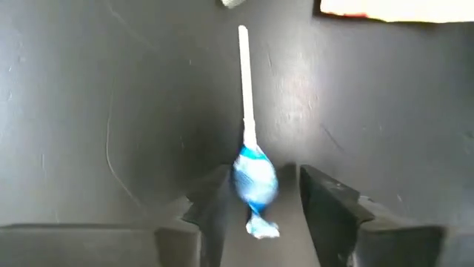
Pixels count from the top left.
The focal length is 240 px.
[request] Quick one: lateral offset from the jaws to the lollipop @ (255, 180)? I need it in meters.
[reply] left by 0.004
